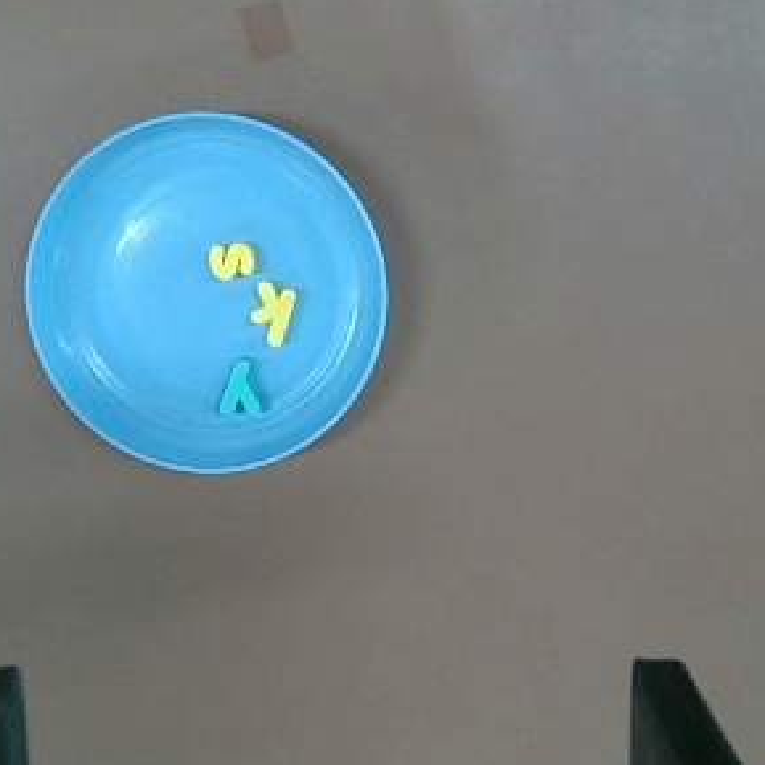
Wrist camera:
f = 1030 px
For this image, determine the depth of the blue plate at (144, 337). Give it in millimeters. Tell me briefly.

Around 580 millimetres.

Planning a pinch grasp on the blue plate at (144, 337): how wide is it? Give it in millimeters. Answer in a sentence.

I'd put it at 197 millimetres.

